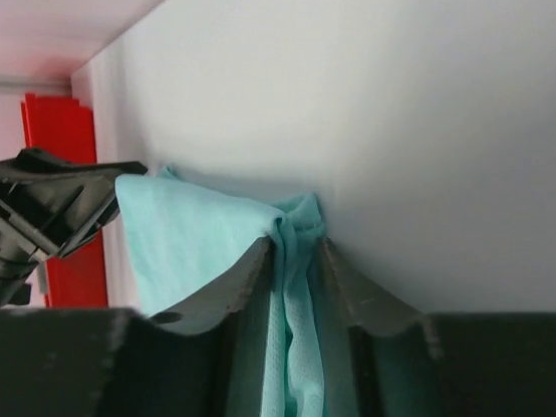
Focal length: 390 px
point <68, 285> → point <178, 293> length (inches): 16.0
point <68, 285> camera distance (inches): 23.3
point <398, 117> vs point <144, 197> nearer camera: point <398, 117>
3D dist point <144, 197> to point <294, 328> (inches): 6.8
